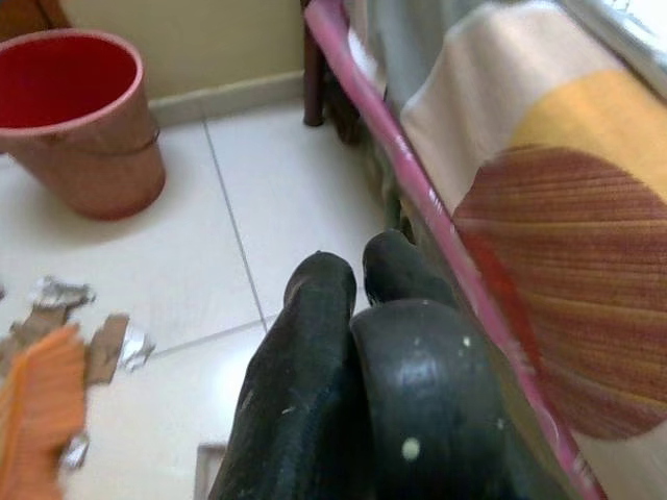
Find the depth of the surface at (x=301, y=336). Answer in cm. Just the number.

6.6

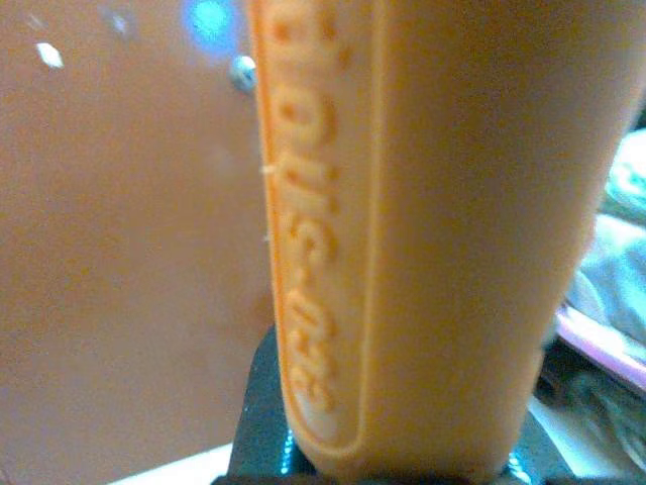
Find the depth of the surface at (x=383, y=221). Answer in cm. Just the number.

5.0

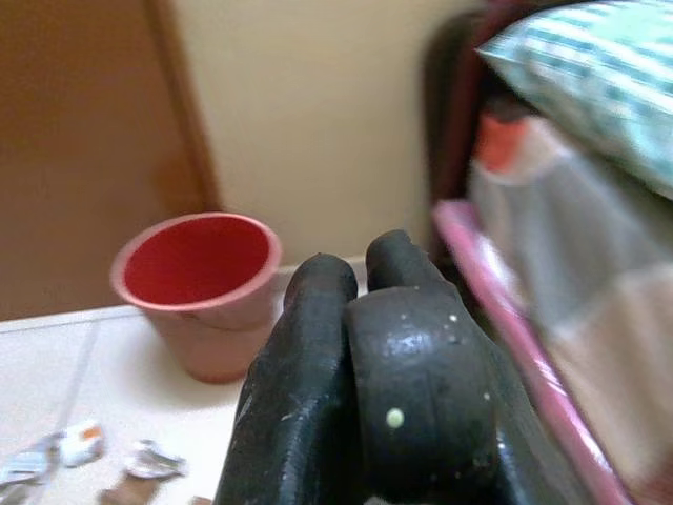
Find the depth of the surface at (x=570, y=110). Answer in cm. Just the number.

50.8

